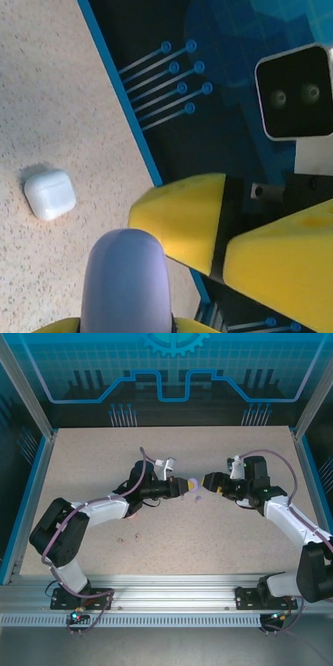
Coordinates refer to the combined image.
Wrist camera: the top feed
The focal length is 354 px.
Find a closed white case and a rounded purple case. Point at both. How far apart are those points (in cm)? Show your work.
Closed white case: at (49, 193), depth ≈ 32.5 cm
Rounded purple case: at (126, 292), depth ≈ 7.2 cm
Gap across the image ≈ 7.5 cm
Depth gap = 32.5 − 7.2 = 25.3 cm
Distance = √(gap across the image² + depth gap²) = √(7.5² + 25.3²) = 26.4 cm
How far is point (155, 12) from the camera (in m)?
0.586
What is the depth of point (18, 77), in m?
0.371
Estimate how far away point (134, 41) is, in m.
0.613
